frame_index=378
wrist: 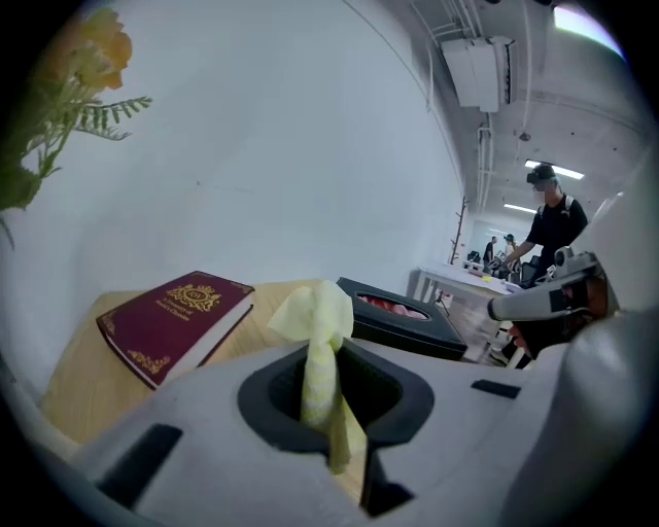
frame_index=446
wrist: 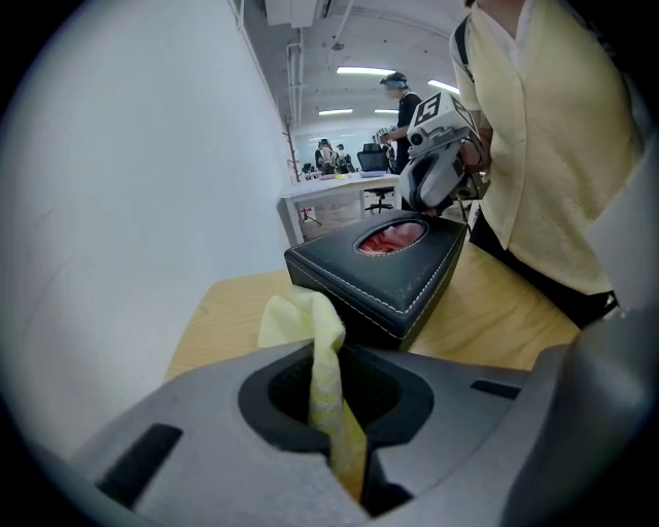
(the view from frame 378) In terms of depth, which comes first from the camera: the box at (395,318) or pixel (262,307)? I'd say the box at (395,318).
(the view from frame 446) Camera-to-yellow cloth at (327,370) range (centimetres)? 7.7 centimetres from the camera.
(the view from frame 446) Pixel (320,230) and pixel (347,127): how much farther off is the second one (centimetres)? Just about 136.3 centimetres.
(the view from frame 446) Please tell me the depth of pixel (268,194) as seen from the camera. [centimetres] Maybe 87.0 centimetres.
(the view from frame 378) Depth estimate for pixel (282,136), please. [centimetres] Roughly 32.1 centimetres from the viewpoint.
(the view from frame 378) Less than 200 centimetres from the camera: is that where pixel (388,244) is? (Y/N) Y.
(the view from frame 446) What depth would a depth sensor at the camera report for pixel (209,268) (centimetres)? Depth: 27.0 centimetres.
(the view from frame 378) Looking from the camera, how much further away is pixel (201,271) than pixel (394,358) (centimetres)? That's about 21.6 centimetres.
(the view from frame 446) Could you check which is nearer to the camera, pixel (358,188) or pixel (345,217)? Pixel (358,188) is closer.
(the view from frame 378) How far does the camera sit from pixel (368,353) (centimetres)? The depth is 8.0 centimetres.
